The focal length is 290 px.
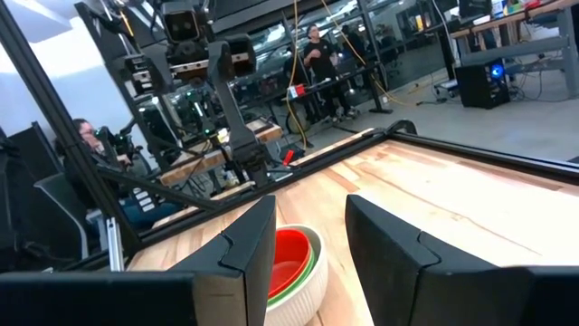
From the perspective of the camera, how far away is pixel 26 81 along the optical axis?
63.0 cm

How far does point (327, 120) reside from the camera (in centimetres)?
445.8

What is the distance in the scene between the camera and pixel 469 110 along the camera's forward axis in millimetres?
3130

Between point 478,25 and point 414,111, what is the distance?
4.011 ft

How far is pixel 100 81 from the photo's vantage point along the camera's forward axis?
3103 mm

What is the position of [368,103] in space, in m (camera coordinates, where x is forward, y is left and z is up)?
(4.602, -1.244, 0.919)

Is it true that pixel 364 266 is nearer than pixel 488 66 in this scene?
Yes

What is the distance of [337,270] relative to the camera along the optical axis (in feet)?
1.29

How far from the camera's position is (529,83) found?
313.8cm

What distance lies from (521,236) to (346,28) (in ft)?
14.09

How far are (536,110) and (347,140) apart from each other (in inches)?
100.38

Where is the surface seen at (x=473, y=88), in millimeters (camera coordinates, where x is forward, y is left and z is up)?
(3040, -1919, 772)

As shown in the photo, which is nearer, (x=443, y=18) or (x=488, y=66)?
(x=488, y=66)

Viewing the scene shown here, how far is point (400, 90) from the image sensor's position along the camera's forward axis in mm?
4402

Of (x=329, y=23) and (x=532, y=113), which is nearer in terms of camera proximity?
(x=532, y=113)

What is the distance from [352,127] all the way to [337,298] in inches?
148.20

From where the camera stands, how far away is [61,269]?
752 mm
